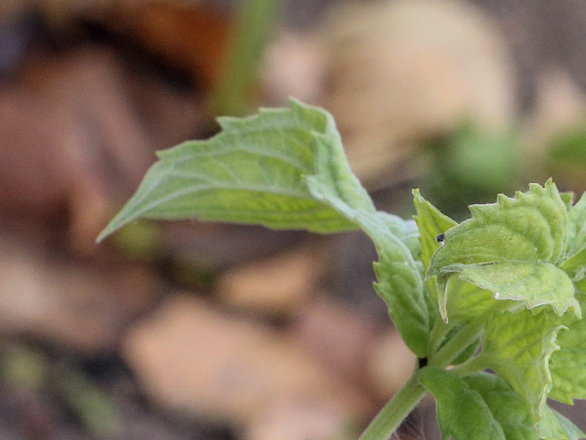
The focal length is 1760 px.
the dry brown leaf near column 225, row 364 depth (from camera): 43.6 cm
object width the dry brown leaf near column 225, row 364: 2.6 cm
